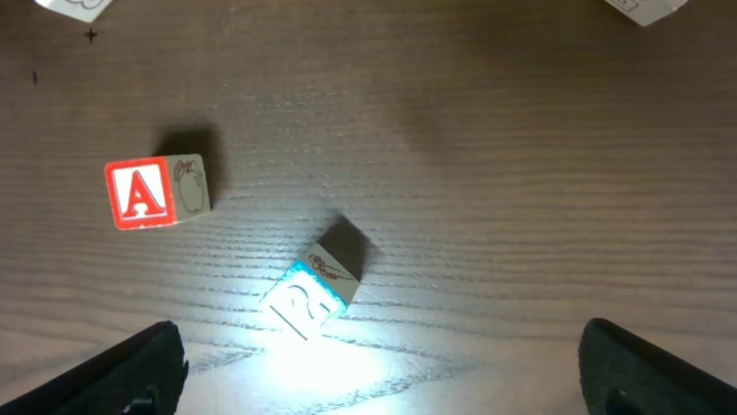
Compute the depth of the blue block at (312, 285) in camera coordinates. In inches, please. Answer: Approx. 6.9 inches
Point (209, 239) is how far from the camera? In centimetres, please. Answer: Approx. 21.2 centimetres
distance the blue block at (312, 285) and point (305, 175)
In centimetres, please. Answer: Approx. 5.4 centimetres
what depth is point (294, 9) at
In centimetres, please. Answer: Approx. 18.8 centimetres
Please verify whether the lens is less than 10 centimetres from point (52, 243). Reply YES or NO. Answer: NO
